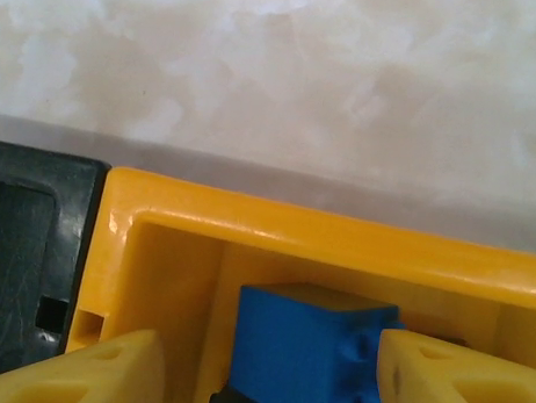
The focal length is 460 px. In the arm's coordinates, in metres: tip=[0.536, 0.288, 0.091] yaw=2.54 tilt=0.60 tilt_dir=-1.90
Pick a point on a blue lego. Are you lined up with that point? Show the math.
Blue lego: pixel (305, 352)
Going straight down, the gripper lands at: (292, 322)
Gap right in the picture ≈ 0.004 m
Gap up in the picture ≈ -0.007 m
Picture right, in the arm's axes = (cos(yaw), sin(yaw)) = (cos(2.54), sin(2.54)) = (-0.824, 0.566)
Picture up, in the arm's axes = (-sin(yaw), cos(yaw)) = (-0.566, -0.824)
Move = gap right · picture right + gap up · picture up = 0.004 · (-0.824, 0.566) + (-0.007) · (-0.566, -0.824) = (0.001, 0.008) m
Target = tip + move = (0.536, 0.288) + (0.001, 0.008) = (0.537, 0.296) m
Distance to move = √(0.001² + 0.008²) = 0.008 m
Lined up (within 0.02 m)? 0.008 < 0.02, so yes
